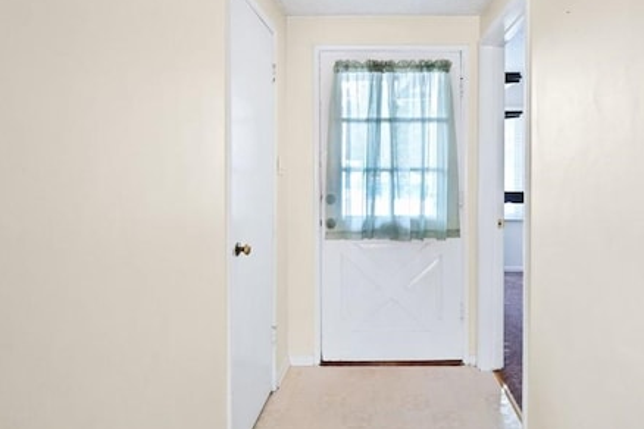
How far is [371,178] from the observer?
10.3ft

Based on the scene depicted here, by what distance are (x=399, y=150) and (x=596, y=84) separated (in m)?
1.77

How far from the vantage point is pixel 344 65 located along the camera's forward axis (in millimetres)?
3100

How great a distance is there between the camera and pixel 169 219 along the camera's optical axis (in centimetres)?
149

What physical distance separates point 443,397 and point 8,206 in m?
2.52

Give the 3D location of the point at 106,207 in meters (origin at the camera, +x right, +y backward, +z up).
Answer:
(-0.50, -1.16, 0.02)

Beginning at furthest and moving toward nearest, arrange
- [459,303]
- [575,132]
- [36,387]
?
1. [459,303]
2. [575,132]
3. [36,387]

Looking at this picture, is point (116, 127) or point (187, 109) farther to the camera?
point (187, 109)

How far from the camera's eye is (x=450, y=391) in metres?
2.88

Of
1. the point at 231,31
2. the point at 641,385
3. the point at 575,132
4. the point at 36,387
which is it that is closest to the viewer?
the point at 36,387

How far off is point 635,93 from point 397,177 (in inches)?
78.6

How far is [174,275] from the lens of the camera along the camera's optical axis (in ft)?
5.05

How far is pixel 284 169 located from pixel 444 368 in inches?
65.7

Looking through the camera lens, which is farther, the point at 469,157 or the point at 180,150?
the point at 469,157

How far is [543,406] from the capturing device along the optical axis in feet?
6.28

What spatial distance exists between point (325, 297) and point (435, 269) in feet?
2.52

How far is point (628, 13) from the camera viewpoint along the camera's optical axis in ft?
3.83

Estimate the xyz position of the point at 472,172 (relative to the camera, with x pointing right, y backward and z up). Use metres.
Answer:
(0.99, -3.10, 0.28)

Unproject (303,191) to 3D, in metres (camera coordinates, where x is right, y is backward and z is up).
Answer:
(-0.12, -3.24, 0.16)

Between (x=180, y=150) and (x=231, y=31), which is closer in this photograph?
(x=180, y=150)

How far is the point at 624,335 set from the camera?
1266mm

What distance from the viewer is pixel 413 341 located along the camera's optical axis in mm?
3308

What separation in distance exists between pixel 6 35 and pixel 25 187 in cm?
27
